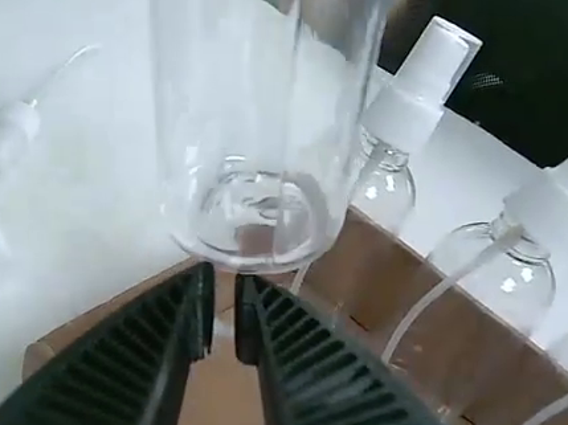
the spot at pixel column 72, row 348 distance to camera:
4.1 in
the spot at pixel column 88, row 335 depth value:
4.2 in
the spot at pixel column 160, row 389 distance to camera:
3.9 in
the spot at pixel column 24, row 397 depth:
3.6 in
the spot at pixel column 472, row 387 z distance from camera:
9.8 in
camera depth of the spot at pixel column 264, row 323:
4.5 in
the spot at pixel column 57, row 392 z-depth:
3.7 in
